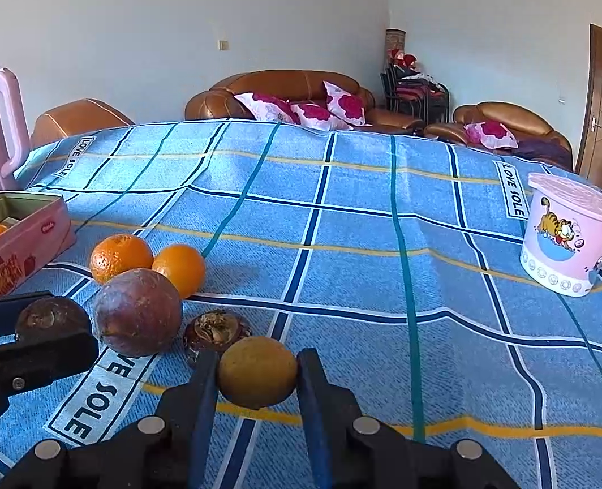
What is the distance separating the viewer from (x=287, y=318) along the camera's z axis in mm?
205

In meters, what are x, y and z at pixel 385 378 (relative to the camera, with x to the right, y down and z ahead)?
(0.045, 0.068, 0.166)

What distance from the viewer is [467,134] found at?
2.924m

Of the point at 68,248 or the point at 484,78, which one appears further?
the point at 484,78

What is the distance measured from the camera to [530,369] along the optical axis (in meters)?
0.172

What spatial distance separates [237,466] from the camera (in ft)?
0.402

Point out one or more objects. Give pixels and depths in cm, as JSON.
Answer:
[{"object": "firm yellow fruit", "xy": [257, 372], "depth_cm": 10.3}]

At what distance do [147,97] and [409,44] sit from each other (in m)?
3.304

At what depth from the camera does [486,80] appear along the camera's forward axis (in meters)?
3.282

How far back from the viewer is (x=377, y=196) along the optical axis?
1.208ft

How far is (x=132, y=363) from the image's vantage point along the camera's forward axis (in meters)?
0.167

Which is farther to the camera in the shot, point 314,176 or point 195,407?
point 314,176

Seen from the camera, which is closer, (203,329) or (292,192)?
(203,329)

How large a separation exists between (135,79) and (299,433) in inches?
103.25

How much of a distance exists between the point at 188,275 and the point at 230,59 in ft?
9.500

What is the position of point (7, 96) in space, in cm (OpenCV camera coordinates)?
(-40.4, -22.5, 32.8)

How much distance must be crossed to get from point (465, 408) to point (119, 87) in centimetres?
261.0

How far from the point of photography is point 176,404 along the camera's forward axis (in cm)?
8.1
